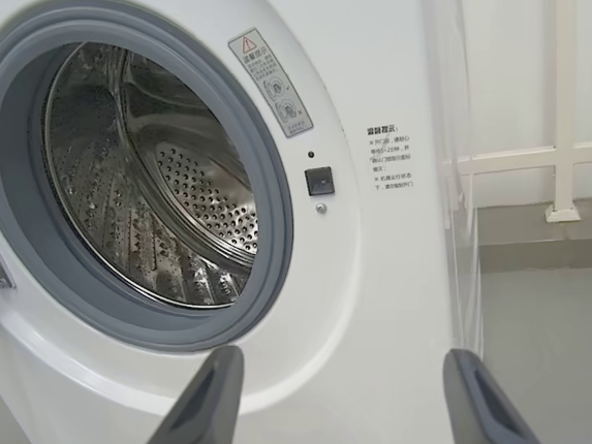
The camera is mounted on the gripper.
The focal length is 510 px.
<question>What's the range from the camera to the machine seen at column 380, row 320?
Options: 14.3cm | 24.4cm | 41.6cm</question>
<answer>41.6cm</answer>
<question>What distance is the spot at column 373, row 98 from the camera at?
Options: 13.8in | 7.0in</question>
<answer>13.8in</answer>
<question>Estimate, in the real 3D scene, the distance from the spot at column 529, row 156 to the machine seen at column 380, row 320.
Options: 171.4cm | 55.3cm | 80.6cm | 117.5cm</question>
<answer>80.6cm</answer>
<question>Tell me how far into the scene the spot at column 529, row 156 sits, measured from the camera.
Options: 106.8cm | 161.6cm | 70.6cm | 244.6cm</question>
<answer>106.8cm</answer>
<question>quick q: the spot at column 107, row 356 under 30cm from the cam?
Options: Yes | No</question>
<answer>No</answer>
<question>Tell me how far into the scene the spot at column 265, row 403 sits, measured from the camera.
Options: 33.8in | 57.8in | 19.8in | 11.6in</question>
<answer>19.8in</answer>
